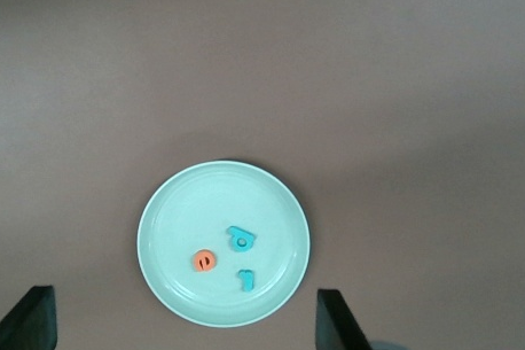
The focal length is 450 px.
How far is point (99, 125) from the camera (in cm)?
52.4
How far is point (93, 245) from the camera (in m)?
0.540
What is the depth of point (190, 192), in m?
0.523
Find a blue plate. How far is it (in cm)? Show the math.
Pixel: (228, 209)
Opposite edges: (138, 243), (308, 243)
Apparent size = 308 − 138 = 170 px
Real size ≈ 19.8 cm
Depth = focal length × real size ÷ apparent size = 450 × 19.8 ÷ 170 = 52.4 cm
